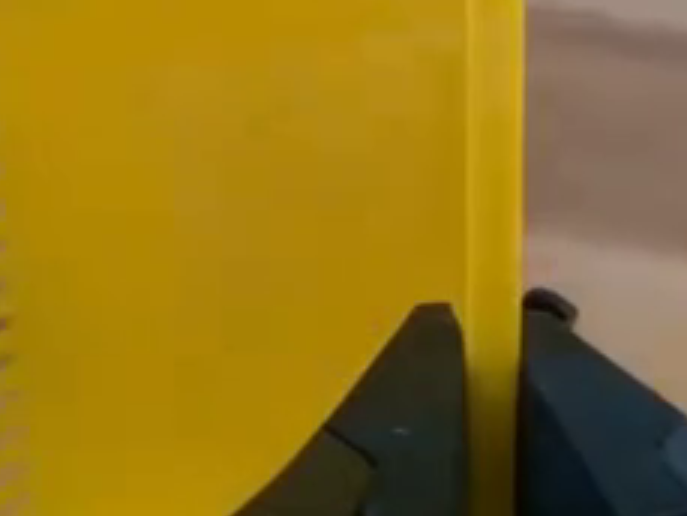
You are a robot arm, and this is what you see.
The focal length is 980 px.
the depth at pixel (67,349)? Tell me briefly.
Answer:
I'd say 7.4 inches.
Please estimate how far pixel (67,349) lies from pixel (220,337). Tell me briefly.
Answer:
About 1.2 inches.
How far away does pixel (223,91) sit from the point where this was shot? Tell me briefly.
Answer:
Roughly 6.8 inches from the viewpoint.
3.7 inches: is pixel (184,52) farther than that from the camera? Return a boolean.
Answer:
True
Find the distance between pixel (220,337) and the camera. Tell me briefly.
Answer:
7.2 inches.
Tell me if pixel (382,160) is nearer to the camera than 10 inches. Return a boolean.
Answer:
True
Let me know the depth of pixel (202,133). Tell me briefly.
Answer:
That's 6.9 inches.
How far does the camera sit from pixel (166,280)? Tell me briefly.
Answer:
It's 7.2 inches away.
